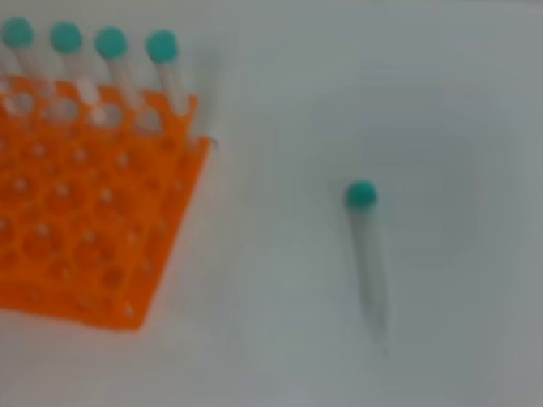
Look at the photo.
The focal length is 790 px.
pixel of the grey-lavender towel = grey-lavender towel not visible
